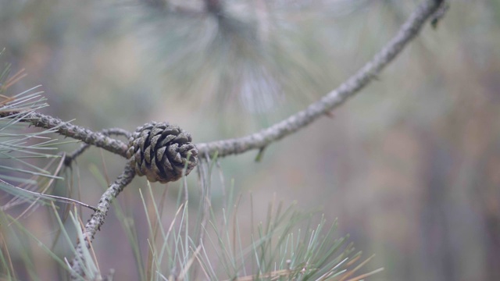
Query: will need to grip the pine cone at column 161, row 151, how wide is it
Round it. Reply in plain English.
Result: For the pine cone at column 161, row 151, the width is 4 cm.
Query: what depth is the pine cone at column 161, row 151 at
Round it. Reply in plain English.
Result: Seen from the camera, the pine cone at column 161, row 151 lies at a depth of 48 cm.
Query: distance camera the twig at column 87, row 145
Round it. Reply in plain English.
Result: The z-distance from the camera to the twig at column 87, row 145 is 51 cm.
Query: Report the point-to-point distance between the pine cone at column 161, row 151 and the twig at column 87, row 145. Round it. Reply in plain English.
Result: The vector from the pine cone at column 161, row 151 to the twig at column 87, row 145 has a length of 6 cm.
